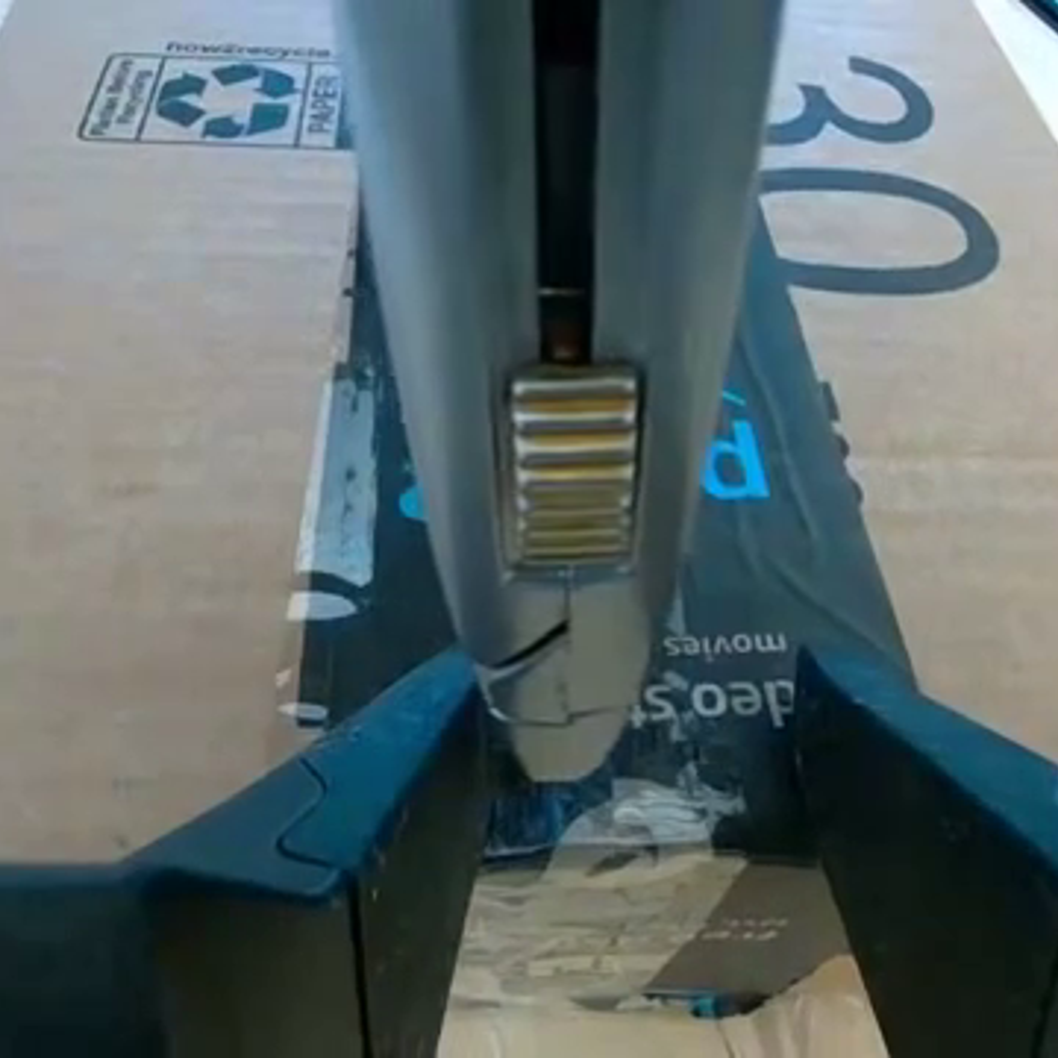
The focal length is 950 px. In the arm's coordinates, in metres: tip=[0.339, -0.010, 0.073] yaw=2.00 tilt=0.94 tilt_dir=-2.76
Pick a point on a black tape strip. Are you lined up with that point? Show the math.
Black tape strip: at (774, 589)
Spot straight below the gripper: (630, 703)
Gap right in the image ≈ 0.018 m
Gap up in the image ≈ 0.016 m
Image right, in the arm's axes = (cos(yaw), sin(yaw)) = (cos(2.00), sin(2.00)) = (-0.416, 0.909)
Image up, in the arm's axes = (-sin(yaw), cos(yaw)) = (-0.909, -0.416)
Move = gap right * image right + gap up * image up = 0.018 * (-0.416, 0.909) + 0.016 * (-0.909, -0.416) = (-0.022, 0.010) m
Goal = tip + move = (0.339, -0.010) + (-0.022, 0.010) = (0.317, 0.000) m
Distance to move = sqrt((-0.022)^2 + 0.010^2) = 0.024 m
Lined up (within 0.02 m)? 0.024 >= 0.02, so no
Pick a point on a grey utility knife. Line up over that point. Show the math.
Grey utility knife: at (565, 351)
Spot straight below the gripper: (630, 703)
Gap right in the image ≈ -0.012 m
Gap up in the image ≈ 0.000 m
Image right, in the arm's axes = (cos(yaw), sin(yaw)) = (cos(2.00), sin(2.00)) = (-0.416, 0.909)
Image up, in the arm's axes = (-sin(yaw), cos(yaw)) = (-0.909, -0.416)
Move = gap right * image right + gap up * image up = -0.012 * (-0.416, 0.909) + 0.000 * (-0.909, -0.416) = (0.005, -0.011) m
Goal = tip + move = (0.339, -0.010) + (0.005, -0.011) = (0.344, -0.021) m
Distance to move = sqrt(0.005^2 + (-0.011)^2) = 0.012 m
Lined up to begin with (within 0.02 m)? 0.012 < 0.02, so yes
